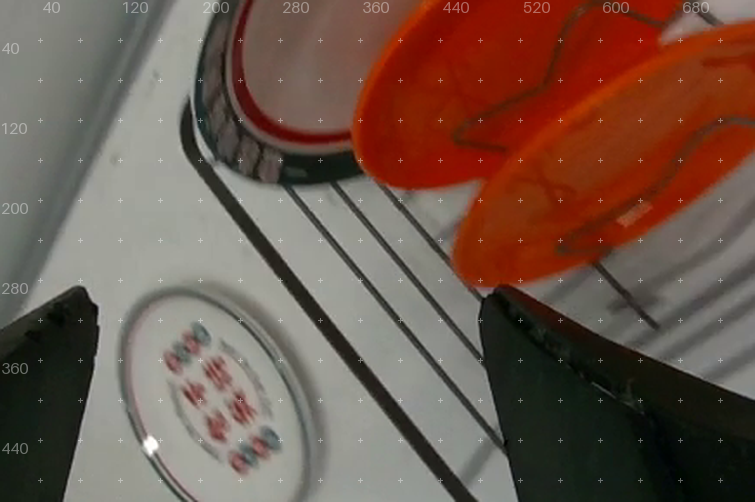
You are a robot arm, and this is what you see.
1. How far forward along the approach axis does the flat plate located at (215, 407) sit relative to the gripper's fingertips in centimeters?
15.0
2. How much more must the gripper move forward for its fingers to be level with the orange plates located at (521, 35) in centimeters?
13.4
